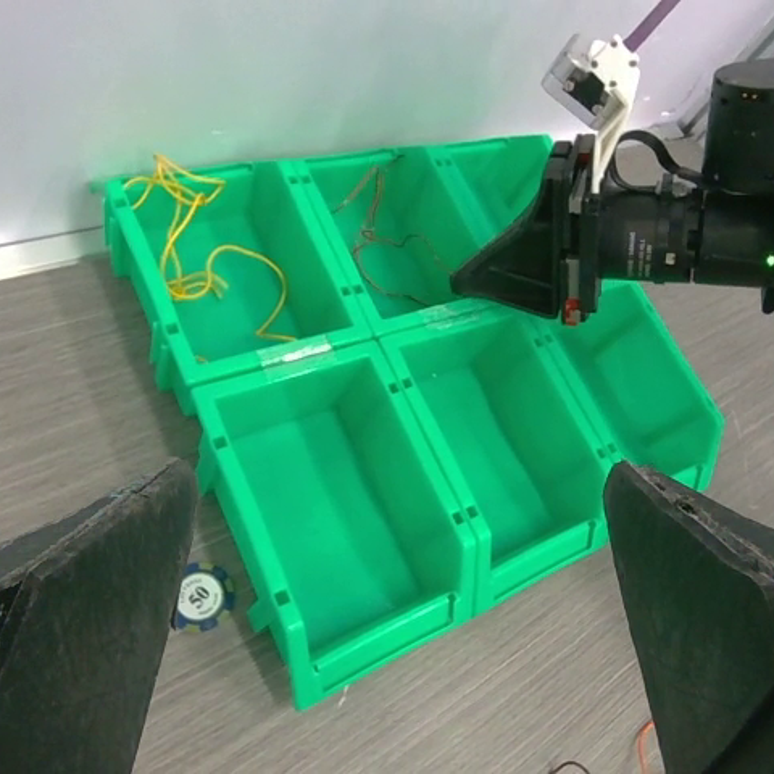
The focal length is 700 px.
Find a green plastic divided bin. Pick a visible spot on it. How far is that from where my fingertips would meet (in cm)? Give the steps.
Where the fingertips would meet: pixel (409, 474), depth ≈ 14.9 cm
Green plastic divided bin: pixel (316, 466), depth ≈ 47.4 cm
Ahead = object depth − fingertip depth = 47.4 − 14.9 = 32.5 cm
Right of the fingertips ≈ -7.0 cm
Down from the fingertips ≈ 3.5 cm
Total distance = √(ahead² + right² + down²) = √(32.5² + (-7.0)² + 3.5²) = 33.4 cm
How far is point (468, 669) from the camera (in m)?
0.455
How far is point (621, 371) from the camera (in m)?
0.592
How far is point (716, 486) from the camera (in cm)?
61.0
